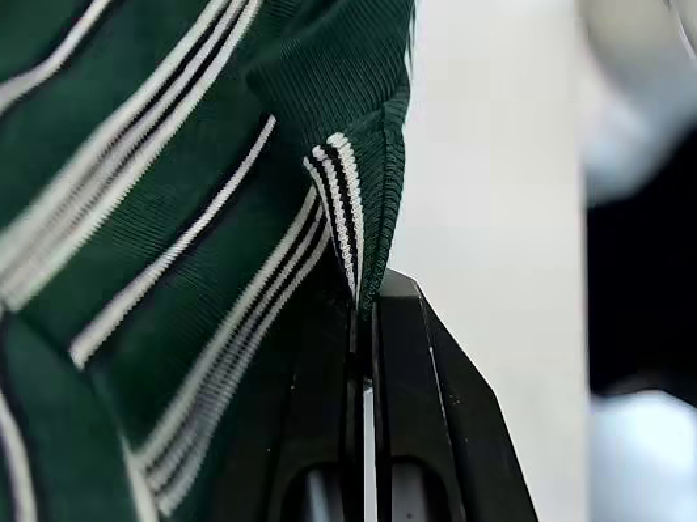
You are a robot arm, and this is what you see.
How far back from the lens is point x=404, y=484? Give it in centimetres. 5.2
How far back from the lens is point x=498, y=420? Give it in centimetres. 5.7
How far back from the lens is point x=379, y=139? Give it in centimetres. 7.6
How far back from the lens is point x=163, y=306? Give it in centimetres. 8.7
How far back from the lens is point x=376, y=233? Give it in centimetres. 7.3
How far back from the lens is point x=343, y=190? Give it in centimetres. 7.4
Estimate depth: point x=127, y=35. Give it in centimetres. 10.4
